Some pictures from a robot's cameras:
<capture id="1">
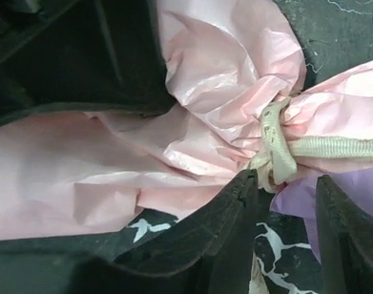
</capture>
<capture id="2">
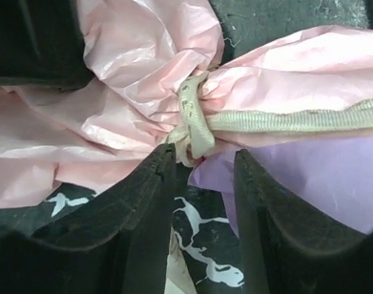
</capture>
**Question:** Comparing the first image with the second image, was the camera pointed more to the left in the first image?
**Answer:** Yes.

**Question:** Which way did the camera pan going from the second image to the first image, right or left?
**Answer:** Left.

